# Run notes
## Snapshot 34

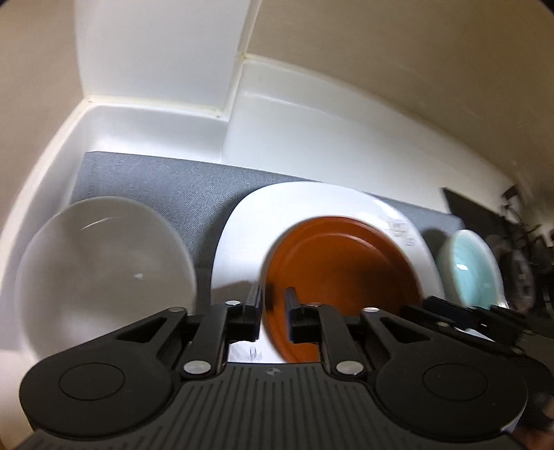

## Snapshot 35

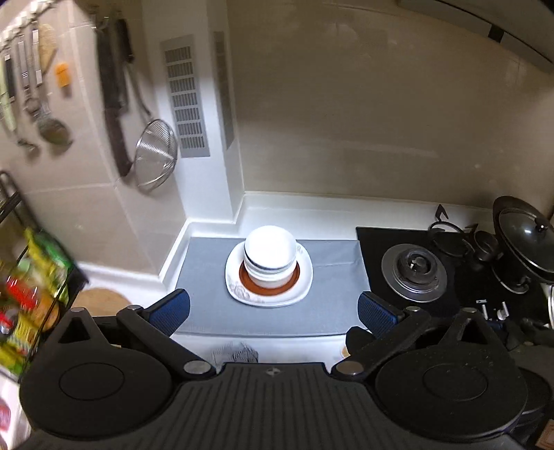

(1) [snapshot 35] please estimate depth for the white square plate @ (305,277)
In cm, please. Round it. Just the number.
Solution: 62
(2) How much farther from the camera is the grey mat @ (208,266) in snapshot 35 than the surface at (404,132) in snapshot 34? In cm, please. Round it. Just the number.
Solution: 30
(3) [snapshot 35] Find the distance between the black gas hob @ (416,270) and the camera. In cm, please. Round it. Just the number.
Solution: 60
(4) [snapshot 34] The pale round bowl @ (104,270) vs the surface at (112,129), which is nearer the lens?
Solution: pale round bowl @ (104,270)
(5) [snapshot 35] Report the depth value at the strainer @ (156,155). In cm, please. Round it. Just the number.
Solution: 48
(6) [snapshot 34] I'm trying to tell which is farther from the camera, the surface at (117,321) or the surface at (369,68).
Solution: surface at (369,68)
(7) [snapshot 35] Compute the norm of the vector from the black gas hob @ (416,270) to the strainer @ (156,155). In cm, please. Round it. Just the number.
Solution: 68
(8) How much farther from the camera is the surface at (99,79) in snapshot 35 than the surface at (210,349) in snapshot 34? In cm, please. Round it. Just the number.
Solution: 23
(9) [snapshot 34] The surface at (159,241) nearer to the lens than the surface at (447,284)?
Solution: Yes
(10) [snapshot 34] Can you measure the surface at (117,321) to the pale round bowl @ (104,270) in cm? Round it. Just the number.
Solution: 4
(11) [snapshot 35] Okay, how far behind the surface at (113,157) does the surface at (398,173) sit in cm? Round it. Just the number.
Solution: 35
